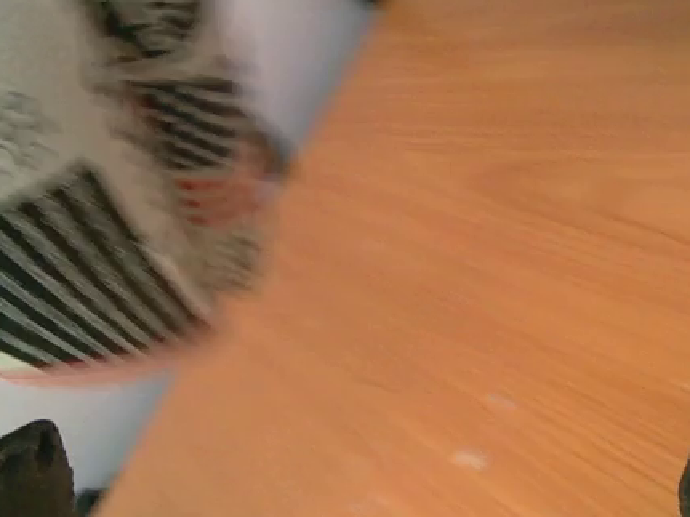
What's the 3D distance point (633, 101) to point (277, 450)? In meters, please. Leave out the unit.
0.376

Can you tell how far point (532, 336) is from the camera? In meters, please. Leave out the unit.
0.378

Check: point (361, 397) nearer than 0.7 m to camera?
Yes

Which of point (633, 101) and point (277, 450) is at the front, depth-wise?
point (633, 101)

